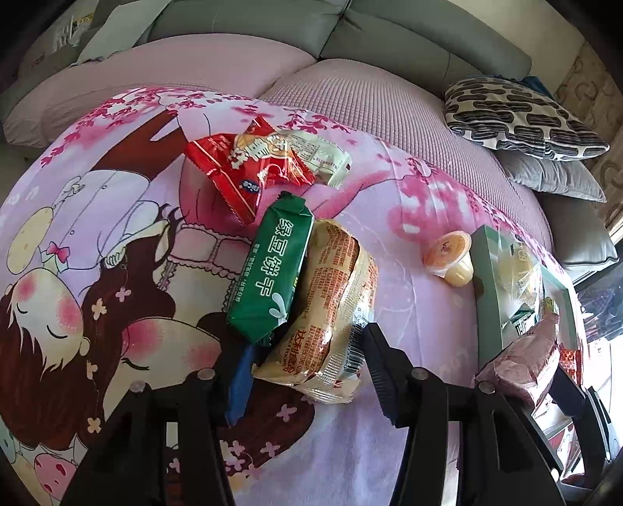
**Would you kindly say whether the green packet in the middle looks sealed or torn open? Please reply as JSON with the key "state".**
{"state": "sealed"}

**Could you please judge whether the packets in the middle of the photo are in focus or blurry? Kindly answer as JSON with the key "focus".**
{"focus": "in focus"}

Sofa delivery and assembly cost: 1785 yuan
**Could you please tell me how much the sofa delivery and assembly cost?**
The sofa delivery and assembly cost 1785 yuan.

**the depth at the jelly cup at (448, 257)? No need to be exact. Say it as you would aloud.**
seventeen centimetres

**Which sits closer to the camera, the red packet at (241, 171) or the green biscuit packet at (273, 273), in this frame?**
the green biscuit packet

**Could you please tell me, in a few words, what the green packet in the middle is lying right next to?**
A tan and brown snack packet

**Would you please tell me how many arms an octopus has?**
An octopus has eight arms.

